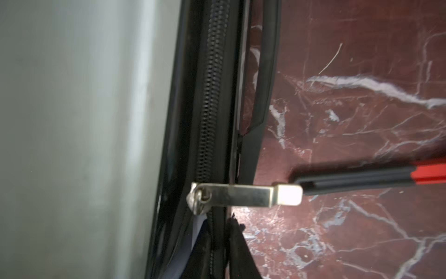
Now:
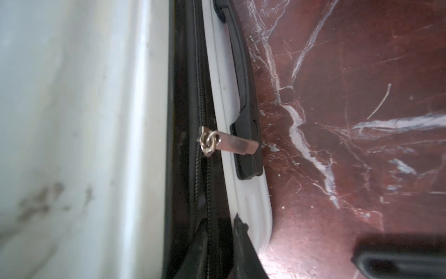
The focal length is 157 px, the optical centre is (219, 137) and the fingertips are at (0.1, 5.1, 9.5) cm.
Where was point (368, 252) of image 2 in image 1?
[300, 177]
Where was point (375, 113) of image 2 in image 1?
[325, 69]
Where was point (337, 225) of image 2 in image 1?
[281, 161]
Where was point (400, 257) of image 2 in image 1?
[318, 178]
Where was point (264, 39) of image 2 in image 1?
out of view
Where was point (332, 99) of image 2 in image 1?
[296, 49]
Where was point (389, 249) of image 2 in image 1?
[312, 174]
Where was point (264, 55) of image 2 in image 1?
out of view
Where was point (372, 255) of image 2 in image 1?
[302, 179]
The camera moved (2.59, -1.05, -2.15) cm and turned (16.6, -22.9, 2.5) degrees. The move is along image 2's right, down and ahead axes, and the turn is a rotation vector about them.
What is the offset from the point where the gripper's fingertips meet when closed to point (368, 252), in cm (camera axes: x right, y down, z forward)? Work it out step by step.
In image 1: (300, 177)
Lens distortion: small
With the camera's turn undone = (300, 177) rotated by (-16.6, 22.9, -2.5) degrees = (440, 256)
Parallax in x = 440 - 368 = 72 px
Pixels from centre = 440 - 219 = 221 px
Depth = (focal length * move right - pixels from centre * move ahead) / parallax = (157 * 2.59 - 221 * (-2.15)) / 72 = (406.63 - (-475.15)) / 72 = 881.78 / 72 = 12.2 cm
Right of the camera ~ 11.7 cm
Down from the camera ~ 8.4 cm
Offset = (right, down, depth) - fingertips = (11.7, 8.4, 12.2) - (0.1, 5.1, 9.5) = (11.6, 3.3, 2.7) cm
Between the fingers? no
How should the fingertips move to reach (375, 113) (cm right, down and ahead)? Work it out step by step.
In image 1: (325, 69)
Lens distortion: small
With the camera's turn undone = (325, 69) rotated by (-16.6, 22.9, -2.5) degrees = (432, 93)
Parallax in x = 432 - 375 = 57 px
Pixels from centre = 432 - 219 = 213 px
Depth = (focal length * move right - pixels from centre * move ahead) / parallax = (157 * 2.59 - 213 * (-2.15)) / 57 = (406.63 - (-457.95)) / 57 = 864.58 / 57 = 15.2 cm
Right of the camera ~ 15.2 cm
Down from the camera ~ -2.2 cm
Offset = (right, down, depth) - fingertips = (15.2, -2.2, 15.2) - (0.1, 5.1, 9.5) = (15.1, -7.3, 5.7) cm
Between the fingers? no
